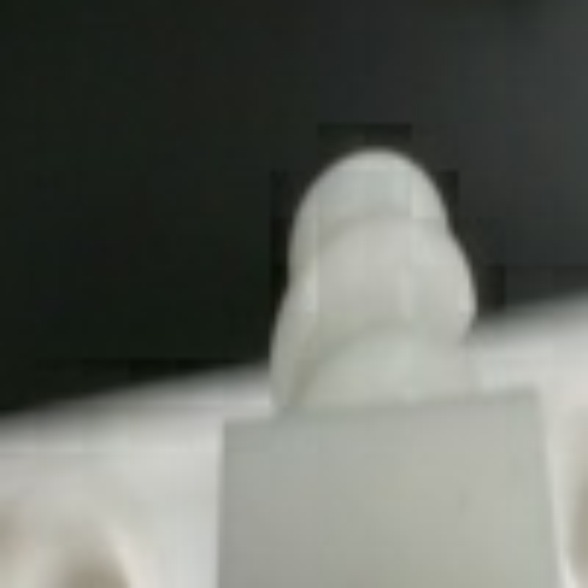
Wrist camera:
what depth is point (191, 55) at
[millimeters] 211 mm.
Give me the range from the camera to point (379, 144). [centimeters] 21.2 cm.
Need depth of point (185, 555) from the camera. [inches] 7.8 in.
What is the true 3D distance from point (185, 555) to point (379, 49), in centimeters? 7.8 cm.
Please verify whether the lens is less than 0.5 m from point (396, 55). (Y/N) Y.
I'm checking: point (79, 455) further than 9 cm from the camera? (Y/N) Y.
